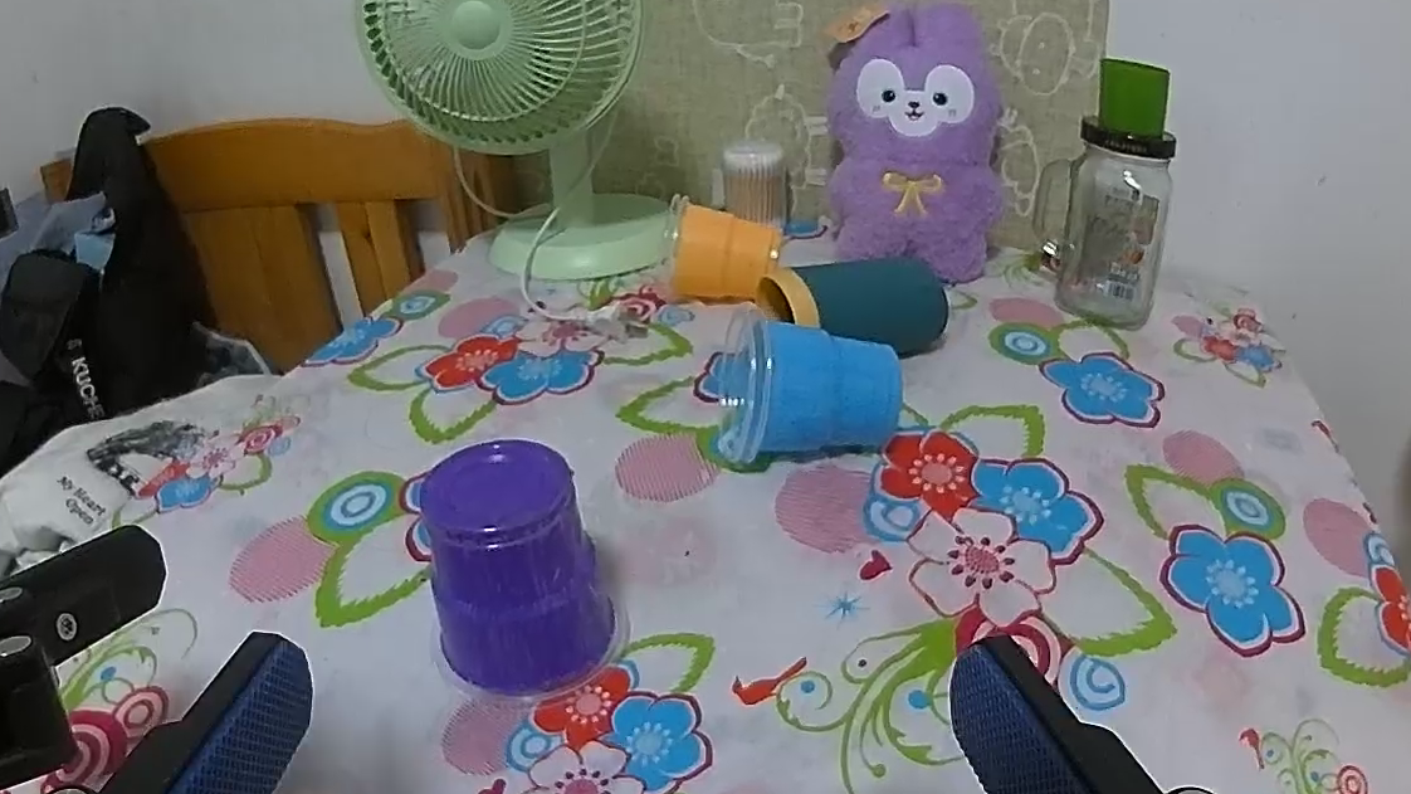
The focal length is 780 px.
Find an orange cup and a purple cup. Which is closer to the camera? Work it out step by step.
Orange cup: at (722, 254), depth: about 51.8 cm
Purple cup: at (526, 613), depth: about 25.9 cm
Depths: 25.9 < 51.8
Closer to the camera: purple cup
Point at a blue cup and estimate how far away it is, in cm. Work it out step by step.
Pixel: (792, 385)
Endpoints: (807, 327), (807, 453)
Size in pixels = 453 - 327 = 126 px
True size: about 6.1 cm
Distance from the camera = focal length * true size / size in pixels = 780 * 6.1 / 126 = 37.8 cm
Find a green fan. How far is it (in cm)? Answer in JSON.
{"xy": [498, 10], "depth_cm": 46.5}
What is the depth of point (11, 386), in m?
0.83
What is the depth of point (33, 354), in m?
0.81
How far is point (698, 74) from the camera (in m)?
0.65
